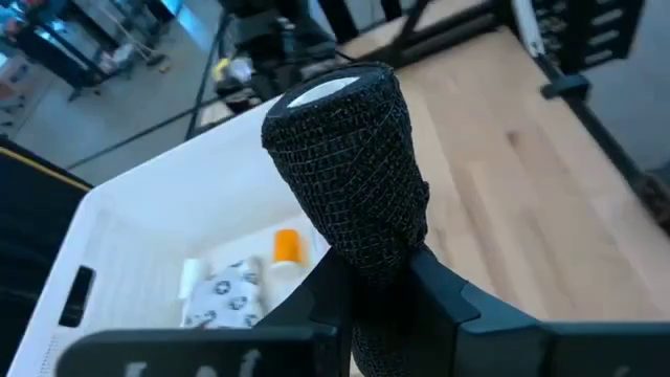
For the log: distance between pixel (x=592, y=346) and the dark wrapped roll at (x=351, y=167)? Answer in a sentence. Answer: I get 5.2 centimeters.
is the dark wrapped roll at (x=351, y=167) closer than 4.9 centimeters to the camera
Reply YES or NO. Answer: NO
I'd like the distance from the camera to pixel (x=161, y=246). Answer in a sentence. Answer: It's 58.4 centimeters away.
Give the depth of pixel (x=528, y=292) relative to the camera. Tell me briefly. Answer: Around 39.9 centimeters.
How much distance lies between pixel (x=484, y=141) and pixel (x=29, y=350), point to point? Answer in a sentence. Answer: My estimate is 65.5 centimeters.
